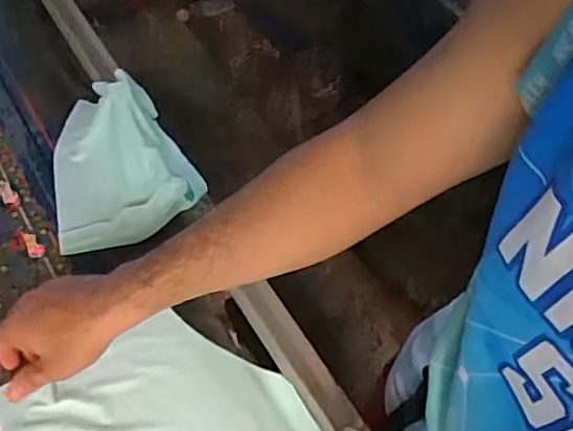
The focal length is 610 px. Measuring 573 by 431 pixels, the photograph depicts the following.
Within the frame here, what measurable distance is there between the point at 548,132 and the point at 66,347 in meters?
0.408

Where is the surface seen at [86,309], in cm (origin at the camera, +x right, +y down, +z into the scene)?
(-16.4, 7.6, 49.8)

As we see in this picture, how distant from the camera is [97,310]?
49.6cm

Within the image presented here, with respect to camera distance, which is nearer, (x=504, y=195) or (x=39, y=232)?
(x=504, y=195)

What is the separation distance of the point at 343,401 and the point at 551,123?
1.224 feet

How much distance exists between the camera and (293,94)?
1.832 m

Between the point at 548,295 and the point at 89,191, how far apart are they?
0.550m

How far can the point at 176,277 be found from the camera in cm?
48.9

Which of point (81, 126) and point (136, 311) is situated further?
point (81, 126)

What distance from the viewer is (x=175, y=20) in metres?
2.275

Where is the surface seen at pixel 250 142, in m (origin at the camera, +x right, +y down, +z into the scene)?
(-0.106, -0.214, 1.795)

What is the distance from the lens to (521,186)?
12.38 inches

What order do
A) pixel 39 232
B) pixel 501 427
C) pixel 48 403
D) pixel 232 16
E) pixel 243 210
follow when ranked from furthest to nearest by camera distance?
pixel 232 16
pixel 39 232
pixel 48 403
pixel 243 210
pixel 501 427

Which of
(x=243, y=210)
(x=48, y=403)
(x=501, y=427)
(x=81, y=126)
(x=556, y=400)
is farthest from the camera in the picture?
(x=81, y=126)

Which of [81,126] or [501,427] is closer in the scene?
[501,427]

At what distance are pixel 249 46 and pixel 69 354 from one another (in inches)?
67.82

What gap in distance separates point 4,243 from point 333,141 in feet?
1.358

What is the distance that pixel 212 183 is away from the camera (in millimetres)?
1747

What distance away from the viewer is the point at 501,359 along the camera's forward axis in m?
0.371

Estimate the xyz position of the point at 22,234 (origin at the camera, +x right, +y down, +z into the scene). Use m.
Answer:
(-0.290, 0.021, 0.669)

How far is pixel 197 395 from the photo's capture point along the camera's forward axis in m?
0.583

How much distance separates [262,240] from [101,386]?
230 mm

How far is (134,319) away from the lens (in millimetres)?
498
